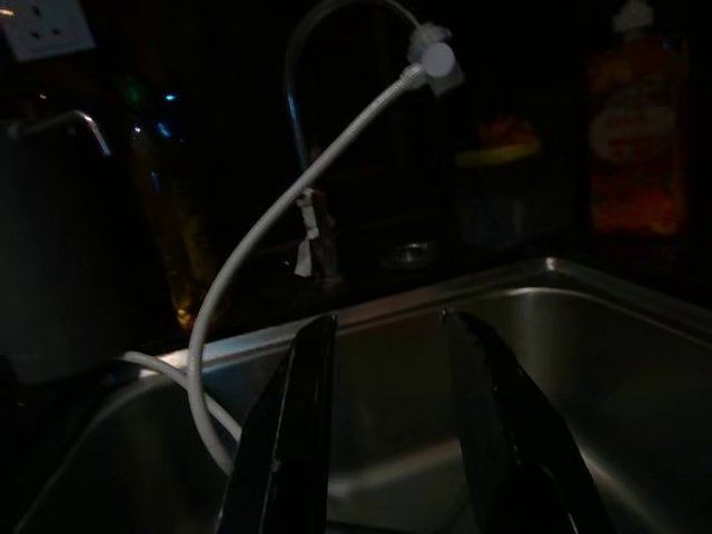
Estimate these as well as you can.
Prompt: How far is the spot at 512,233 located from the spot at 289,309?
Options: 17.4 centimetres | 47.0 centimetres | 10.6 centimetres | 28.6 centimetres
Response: 28.6 centimetres

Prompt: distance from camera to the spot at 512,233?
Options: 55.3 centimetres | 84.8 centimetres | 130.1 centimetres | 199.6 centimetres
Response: 55.3 centimetres

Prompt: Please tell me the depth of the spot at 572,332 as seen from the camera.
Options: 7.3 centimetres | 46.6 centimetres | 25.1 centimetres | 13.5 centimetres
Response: 46.6 centimetres

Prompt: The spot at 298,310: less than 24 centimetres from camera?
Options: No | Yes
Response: No

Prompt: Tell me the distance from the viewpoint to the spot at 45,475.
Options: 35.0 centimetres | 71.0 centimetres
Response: 35.0 centimetres

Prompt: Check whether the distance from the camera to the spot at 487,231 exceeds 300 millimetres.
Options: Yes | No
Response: Yes

